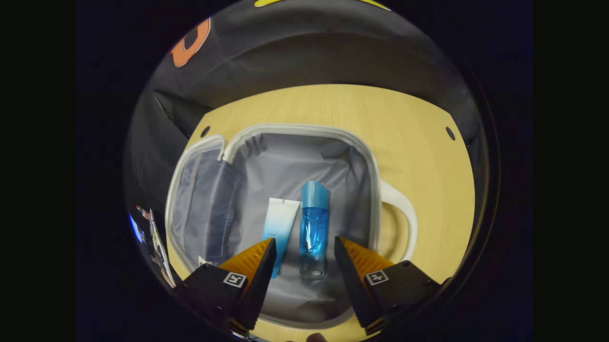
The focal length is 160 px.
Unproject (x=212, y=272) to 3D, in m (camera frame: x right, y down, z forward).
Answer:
(-0.056, 0.061, 0.069)

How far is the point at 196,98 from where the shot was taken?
37.8 cm

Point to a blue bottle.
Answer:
(314, 230)

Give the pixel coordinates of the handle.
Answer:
(412, 223)

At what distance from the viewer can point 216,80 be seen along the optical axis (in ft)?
1.161

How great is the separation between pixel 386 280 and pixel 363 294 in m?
0.016

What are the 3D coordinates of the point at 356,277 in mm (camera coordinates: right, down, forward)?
(34, 66, 78)

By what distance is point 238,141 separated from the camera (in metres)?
0.218

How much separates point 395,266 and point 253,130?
0.247 meters

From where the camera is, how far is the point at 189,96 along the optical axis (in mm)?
352

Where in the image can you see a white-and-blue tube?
(280, 225)

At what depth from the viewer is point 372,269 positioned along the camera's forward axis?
0.083 meters

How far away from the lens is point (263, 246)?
127 mm

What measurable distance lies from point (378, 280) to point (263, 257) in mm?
86

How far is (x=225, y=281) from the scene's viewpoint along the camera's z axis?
6.3cm

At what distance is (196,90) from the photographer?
0.347 m

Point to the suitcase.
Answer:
(371, 161)
